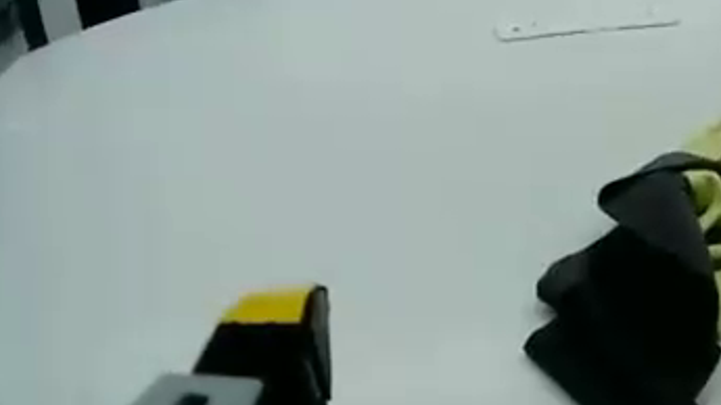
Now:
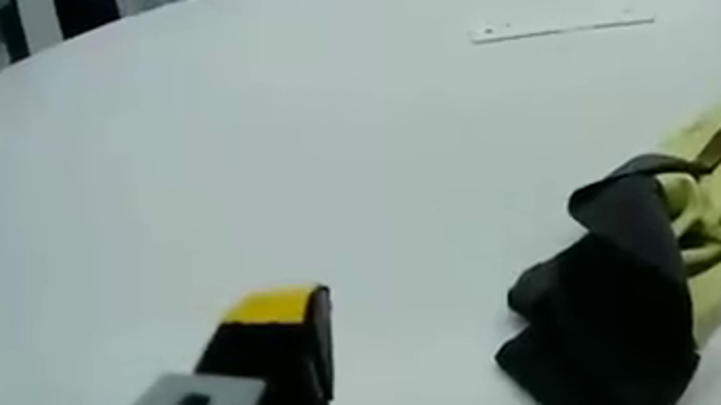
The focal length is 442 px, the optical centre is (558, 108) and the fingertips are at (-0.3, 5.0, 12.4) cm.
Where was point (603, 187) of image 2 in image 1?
[631, 182]
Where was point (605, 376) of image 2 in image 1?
[631, 366]
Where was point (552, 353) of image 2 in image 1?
[578, 345]
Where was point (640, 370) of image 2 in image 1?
[664, 362]
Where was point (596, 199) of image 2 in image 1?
[625, 194]
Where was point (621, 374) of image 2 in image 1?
[646, 366]
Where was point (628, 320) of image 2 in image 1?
[654, 312]
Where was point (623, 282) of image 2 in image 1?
[652, 275]
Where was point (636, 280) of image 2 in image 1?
[664, 273]
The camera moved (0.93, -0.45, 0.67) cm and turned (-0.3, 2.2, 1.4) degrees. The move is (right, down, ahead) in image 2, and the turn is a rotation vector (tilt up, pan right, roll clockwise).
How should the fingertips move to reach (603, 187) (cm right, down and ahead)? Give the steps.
Same point in image 1: (631, 182)
Lens distortion: too large to triangulate
Estimated depth ≈ 28.7 cm
Right of the camera = (x - centre x) · depth / focal length = (603 - 558) · 28.7 / 442 = 2.9 cm
Down from the camera = (y - centre y) · depth / focal length = (187 - 108) · 28.7 / 442 = 5.1 cm
Offset = (right, down, depth) - fingertips = (2.9, 5.1, 28.7) - (-0.3, 5.0, 12.4) = (3.2, 0.1, 16.3) cm
Is that point where the fingertips would close? no
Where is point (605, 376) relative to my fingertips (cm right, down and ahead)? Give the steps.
Same point in image 1: (631, 366)
Lens distortion: too large to triangulate
Estimated depth ≈ 19.6 cm
Right of the camera ≈ 2.4 cm
Down from the camera ≈ 13.8 cm
Offset = (right, down, depth) - fingertips = (2.4, 13.8, 19.6) - (-0.3, 5.0, 12.4) = (2.7, 8.8, 7.2) cm
Is that point where the fingertips would close? no
